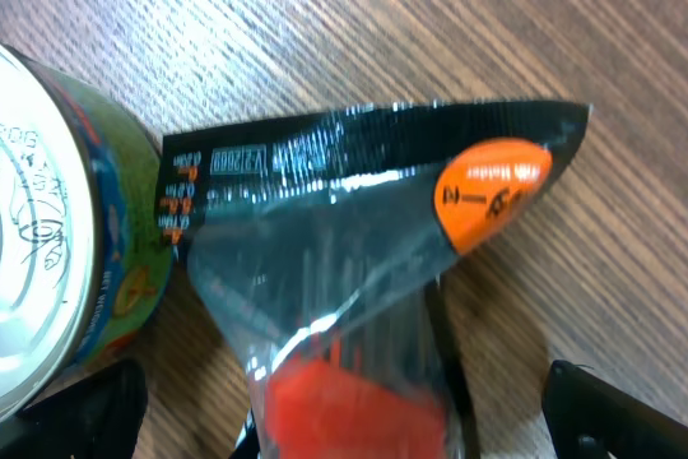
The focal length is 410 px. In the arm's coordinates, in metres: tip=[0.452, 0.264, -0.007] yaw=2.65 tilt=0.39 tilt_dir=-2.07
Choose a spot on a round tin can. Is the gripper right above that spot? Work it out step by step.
Round tin can: pixel (50, 161)
Spot straight below the gripper: (344, 380)
Gap right in the picture ≈ -0.047 m
Gap up in the picture ≈ 0.046 m
Picture right, in the arm's axes = (cos(yaw), sin(yaw)) = (cos(2.65), sin(2.65)) = (-0.882, 0.472)
Picture up, in the arm's axes = (-sin(yaw), cos(yaw)) = (-0.472, -0.882)
Move = gap right * picture right + gap up * picture up = -0.047 * (-0.882, 0.472) + 0.046 * (-0.472, -0.882) = (0.020, -0.063) m
New position = tip + move = (0.452, 0.264) + (0.020, -0.063) = (0.472, 0.201) m
Length of the move = sqrt(0.020^2 + (-0.063)^2) = 0.066 m
Lined up (within 0.02 m)? 0.066 >= 0.02, so no
